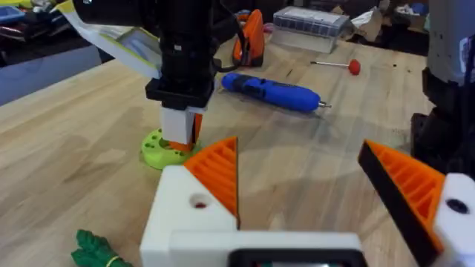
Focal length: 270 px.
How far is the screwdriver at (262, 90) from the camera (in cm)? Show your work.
Physical size ~ 21.6 cm
Endpoints: (221, 82), (325, 104)
Size in pixels = sqrt((325 - 221)**2 + (104 - 82)**2) = 106 px
Depth = focal length * physical size / size in pixels = 270 * 21.6 / 106 = 55.0 cm
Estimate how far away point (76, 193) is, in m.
0.354
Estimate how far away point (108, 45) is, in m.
0.296
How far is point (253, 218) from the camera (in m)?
0.335
